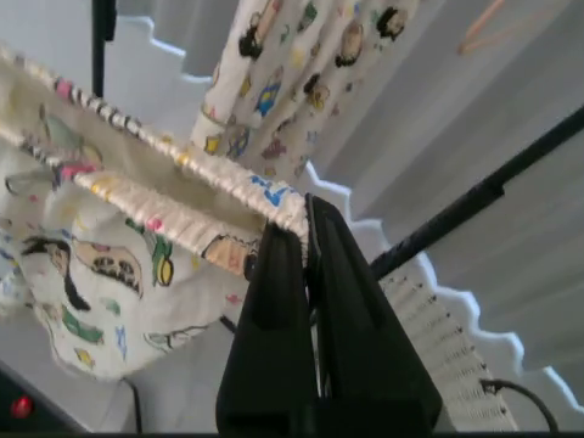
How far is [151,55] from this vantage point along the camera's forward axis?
1.469m

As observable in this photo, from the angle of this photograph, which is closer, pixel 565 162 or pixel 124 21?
pixel 565 162

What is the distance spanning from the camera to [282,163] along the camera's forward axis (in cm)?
72.4

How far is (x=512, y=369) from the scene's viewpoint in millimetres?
1417

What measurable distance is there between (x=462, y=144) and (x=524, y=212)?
27.1cm

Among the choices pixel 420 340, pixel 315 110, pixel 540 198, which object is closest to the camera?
pixel 315 110

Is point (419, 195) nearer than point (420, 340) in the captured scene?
No

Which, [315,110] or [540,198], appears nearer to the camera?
[315,110]

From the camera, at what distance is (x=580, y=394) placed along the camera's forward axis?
1466mm

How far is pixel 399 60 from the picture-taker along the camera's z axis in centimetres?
107.4

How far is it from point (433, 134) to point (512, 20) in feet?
1.119

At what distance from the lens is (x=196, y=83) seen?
1.487 metres

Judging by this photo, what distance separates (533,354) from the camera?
145.7 centimetres

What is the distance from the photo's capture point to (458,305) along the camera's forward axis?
146.3cm

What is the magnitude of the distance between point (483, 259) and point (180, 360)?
1.018m

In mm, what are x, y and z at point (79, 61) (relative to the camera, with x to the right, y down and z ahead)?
(-734, -545, 1305)

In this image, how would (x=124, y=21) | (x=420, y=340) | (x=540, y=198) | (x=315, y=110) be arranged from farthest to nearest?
(x=124, y=21) → (x=540, y=198) → (x=420, y=340) → (x=315, y=110)

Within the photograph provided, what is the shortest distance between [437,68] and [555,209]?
51.0 cm

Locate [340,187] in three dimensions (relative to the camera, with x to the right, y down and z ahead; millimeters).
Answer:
(181, -119, 1510)

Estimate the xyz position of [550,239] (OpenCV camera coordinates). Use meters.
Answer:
(0.752, 0.059, 1.177)

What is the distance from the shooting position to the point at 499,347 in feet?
4.735

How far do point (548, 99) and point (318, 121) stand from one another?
64.9cm

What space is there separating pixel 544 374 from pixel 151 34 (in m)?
1.965
